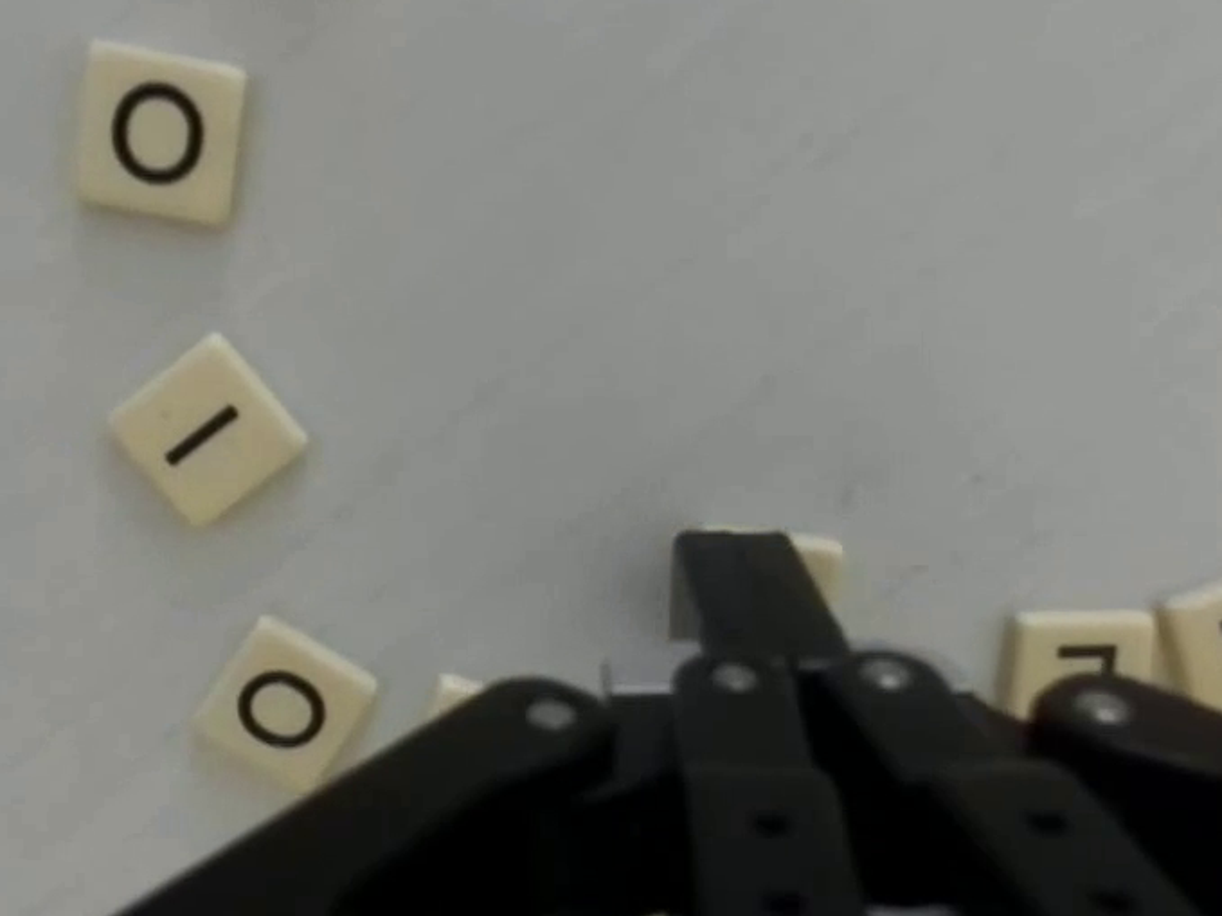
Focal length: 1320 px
Judging by the image, how wide do you think one of the tiles is? Use mm.
Answer: It measures about 19 mm.
What's the distance from my viewpoint to the tiles? Use mm.
Answer: Maybe 157 mm.
